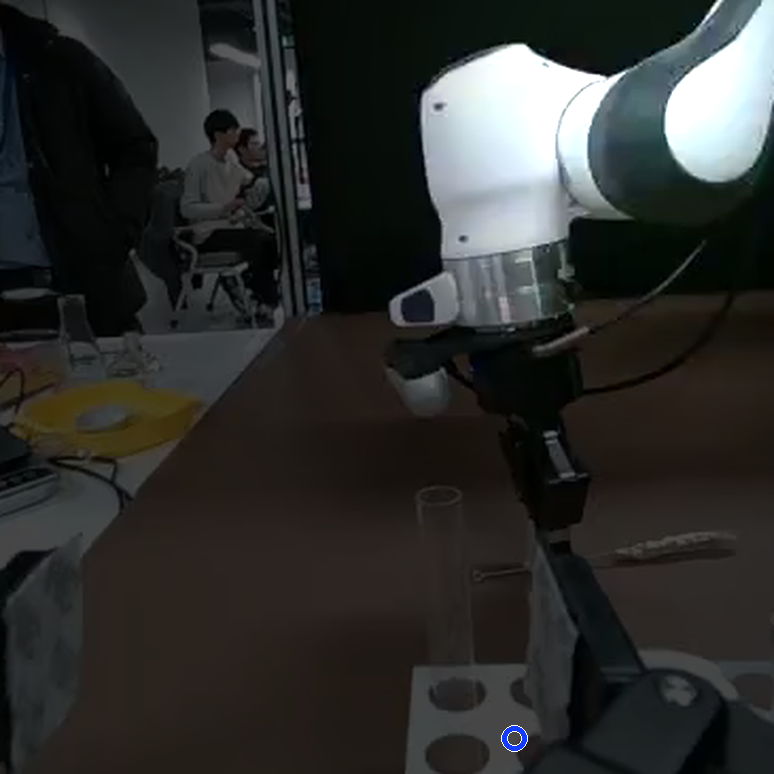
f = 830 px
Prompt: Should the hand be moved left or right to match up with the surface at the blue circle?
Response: Right, that's it.

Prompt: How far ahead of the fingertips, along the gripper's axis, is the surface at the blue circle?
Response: Still 129 mm.

